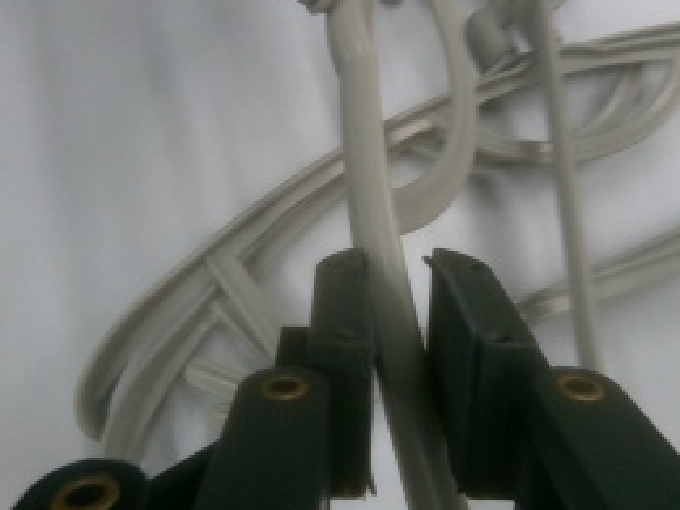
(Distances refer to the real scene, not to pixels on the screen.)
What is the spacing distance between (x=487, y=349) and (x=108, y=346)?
6.85 inches

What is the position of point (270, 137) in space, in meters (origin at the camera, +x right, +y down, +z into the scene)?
(-0.030, -0.050, 0.244)

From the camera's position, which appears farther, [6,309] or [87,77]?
[87,77]

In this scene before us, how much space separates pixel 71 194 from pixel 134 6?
0.096 meters

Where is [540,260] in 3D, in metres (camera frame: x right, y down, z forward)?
(0.082, 0.002, 0.231)

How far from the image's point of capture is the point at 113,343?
212 mm

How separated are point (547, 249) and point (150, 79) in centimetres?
18.6

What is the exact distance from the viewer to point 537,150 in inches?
9.30

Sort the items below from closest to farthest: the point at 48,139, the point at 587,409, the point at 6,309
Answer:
the point at 587,409
the point at 6,309
the point at 48,139

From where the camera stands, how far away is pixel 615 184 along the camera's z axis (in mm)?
242

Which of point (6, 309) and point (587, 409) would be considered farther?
point (6, 309)

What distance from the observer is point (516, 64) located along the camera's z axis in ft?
0.807

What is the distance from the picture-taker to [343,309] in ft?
0.278

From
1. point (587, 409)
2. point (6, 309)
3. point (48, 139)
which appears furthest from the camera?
point (48, 139)

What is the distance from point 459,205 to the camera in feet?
0.779

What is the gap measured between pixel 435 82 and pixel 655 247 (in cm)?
11.6

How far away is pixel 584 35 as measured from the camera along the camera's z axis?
10.42 inches

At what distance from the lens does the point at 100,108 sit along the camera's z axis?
0.246 m

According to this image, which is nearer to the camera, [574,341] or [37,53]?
[574,341]

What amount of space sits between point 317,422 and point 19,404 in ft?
0.619

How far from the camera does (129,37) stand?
25.7cm

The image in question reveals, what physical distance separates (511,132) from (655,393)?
12.1 cm

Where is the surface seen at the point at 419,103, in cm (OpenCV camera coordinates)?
(3.5, -6.7, 25.0)
